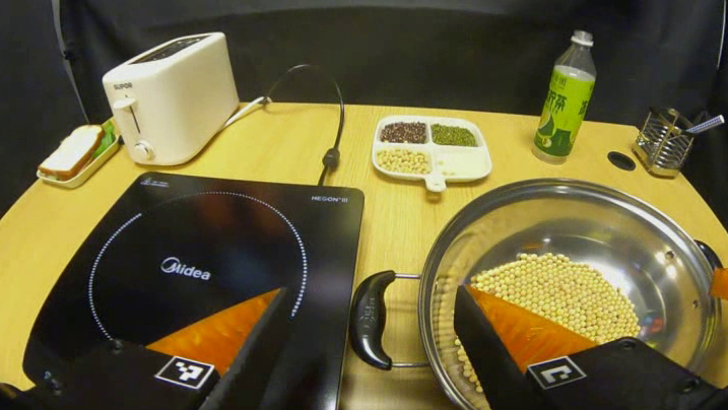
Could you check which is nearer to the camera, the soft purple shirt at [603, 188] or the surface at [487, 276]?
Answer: no soft purple shirt visible
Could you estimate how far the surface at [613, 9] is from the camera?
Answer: about 39.6 centimetres
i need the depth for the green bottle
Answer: about 33.0 centimetres
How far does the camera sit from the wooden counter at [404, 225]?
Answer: about 33.0 centimetres
